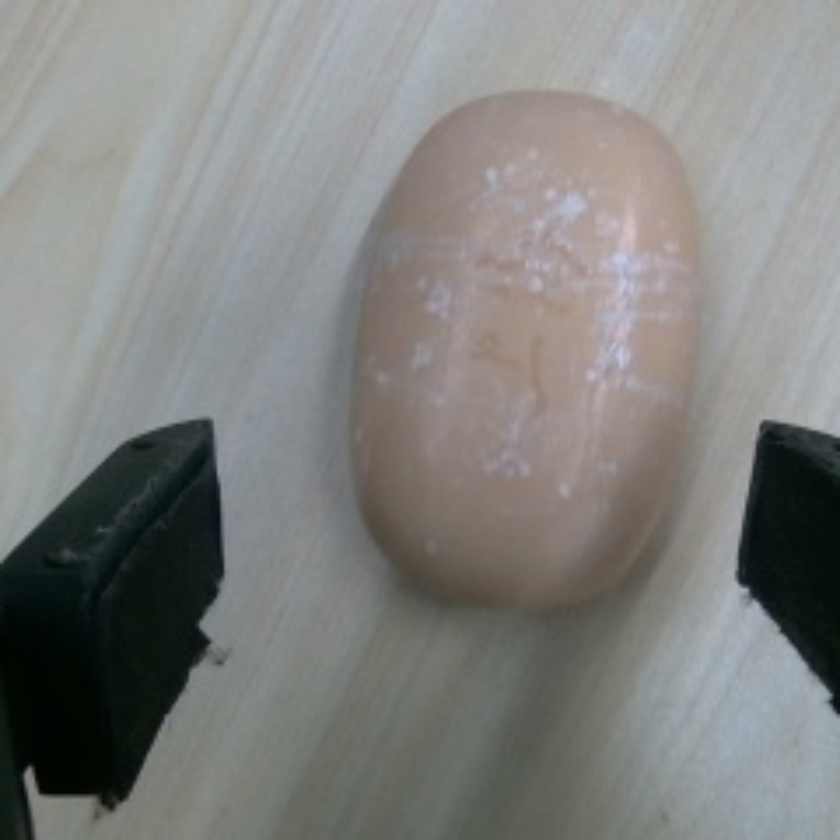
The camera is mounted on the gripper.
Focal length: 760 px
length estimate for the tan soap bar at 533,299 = 9.0 cm
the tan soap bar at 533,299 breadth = 5.6 cm
